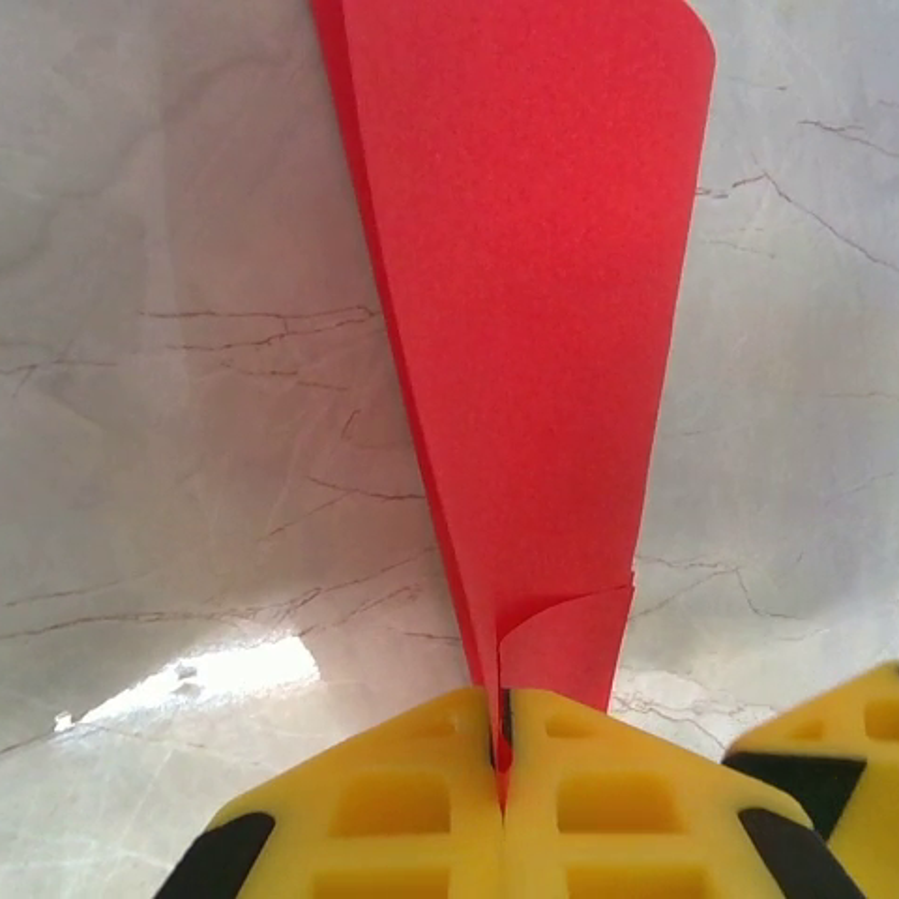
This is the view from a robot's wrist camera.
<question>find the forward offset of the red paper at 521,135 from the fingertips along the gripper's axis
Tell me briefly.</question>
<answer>About 5.7 centimeters, forward only.</answer>
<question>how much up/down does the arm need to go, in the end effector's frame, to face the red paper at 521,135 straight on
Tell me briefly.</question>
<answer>6.6 centimeters up relative to the gripper axis.</answer>
